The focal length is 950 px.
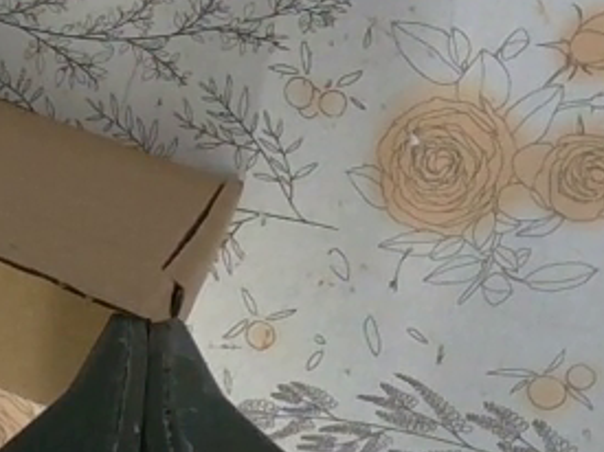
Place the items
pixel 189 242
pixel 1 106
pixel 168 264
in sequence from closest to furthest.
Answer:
pixel 168 264
pixel 189 242
pixel 1 106

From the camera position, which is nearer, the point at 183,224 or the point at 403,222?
the point at 183,224

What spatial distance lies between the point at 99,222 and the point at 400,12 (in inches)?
5.16

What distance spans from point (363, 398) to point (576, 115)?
10.7cm

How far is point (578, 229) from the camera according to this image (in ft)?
0.98

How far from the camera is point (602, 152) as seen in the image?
0.30 meters

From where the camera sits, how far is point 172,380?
0.11 meters

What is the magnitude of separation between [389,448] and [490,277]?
63 millimetres

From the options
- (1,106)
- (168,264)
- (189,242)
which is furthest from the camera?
(1,106)

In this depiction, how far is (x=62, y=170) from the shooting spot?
234mm

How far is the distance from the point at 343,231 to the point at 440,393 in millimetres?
60

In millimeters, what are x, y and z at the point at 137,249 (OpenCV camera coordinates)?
(-34, 5, 190)

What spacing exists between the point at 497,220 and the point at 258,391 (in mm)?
91

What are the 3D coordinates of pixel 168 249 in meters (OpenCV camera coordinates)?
(-0.028, 0.005, 0.197)

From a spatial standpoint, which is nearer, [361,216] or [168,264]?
[168,264]

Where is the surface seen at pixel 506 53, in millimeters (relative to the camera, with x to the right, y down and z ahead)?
(59, -51, 292)

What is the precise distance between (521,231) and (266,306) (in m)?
0.08

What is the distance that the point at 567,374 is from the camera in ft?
1.01

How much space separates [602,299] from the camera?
30.3 cm

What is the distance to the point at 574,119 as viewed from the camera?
0.29 m

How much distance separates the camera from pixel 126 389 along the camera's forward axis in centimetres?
10.8

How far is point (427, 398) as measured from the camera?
308 mm

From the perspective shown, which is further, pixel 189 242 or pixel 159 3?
pixel 159 3
